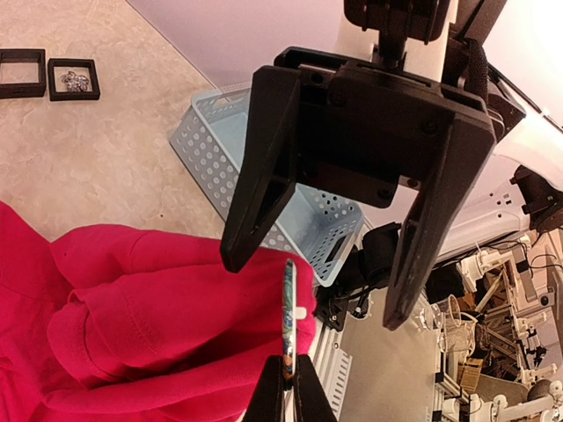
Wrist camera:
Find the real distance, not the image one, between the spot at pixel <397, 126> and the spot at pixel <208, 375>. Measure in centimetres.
Just about 12.2 cm.
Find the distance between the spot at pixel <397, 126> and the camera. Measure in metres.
Approximately 0.114 m.
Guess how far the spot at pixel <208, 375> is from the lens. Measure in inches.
Estimated at 4.0 in.
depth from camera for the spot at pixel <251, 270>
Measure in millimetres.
I'd estimate 113 mm.
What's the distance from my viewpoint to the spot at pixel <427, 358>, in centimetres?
The camera is 66.6 cm from the spot at pixel <427, 358>.
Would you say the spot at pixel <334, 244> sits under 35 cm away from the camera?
No.
